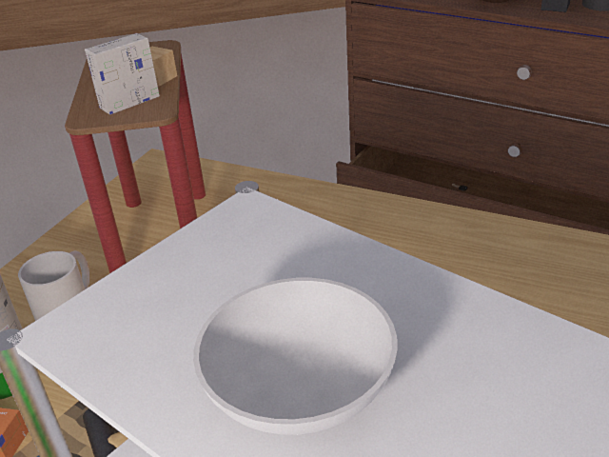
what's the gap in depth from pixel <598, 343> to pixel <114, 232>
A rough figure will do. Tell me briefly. Just about 53 cm.
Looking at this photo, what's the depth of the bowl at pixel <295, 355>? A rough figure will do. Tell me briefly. 43 cm.
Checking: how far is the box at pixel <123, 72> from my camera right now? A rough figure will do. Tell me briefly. Looks like 86 cm.
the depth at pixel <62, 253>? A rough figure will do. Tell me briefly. Depth: 92 cm.
